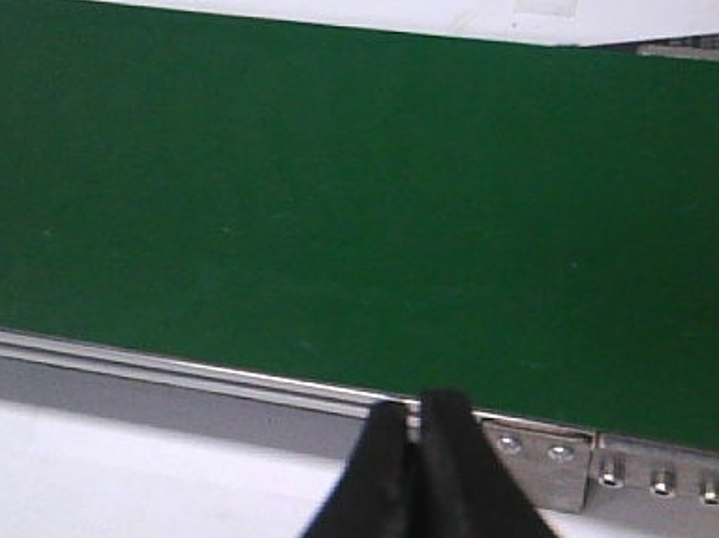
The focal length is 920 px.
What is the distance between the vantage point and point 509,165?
31.5 centimetres

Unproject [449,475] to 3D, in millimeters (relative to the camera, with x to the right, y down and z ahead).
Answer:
(9, 20, 92)

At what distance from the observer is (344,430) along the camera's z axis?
34.4 cm

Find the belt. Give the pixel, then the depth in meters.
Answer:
[325,192], 0.320 meters

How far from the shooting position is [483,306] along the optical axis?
29.0 cm

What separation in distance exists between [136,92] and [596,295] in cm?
18.9

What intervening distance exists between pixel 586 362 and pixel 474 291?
42 mm

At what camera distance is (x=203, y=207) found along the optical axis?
324 millimetres

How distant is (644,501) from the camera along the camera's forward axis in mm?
322

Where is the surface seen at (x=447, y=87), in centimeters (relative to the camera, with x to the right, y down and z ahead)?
(3.2, -6.7, 33.6)

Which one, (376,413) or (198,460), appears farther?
(198,460)

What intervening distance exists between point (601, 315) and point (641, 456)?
0.145 feet

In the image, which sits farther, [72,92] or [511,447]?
[72,92]

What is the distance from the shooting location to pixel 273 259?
31.0 cm

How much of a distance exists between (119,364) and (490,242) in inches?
4.96

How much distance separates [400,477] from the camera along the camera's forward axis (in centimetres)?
9.2

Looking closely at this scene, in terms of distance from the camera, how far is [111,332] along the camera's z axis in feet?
1.000

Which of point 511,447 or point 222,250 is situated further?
point 222,250
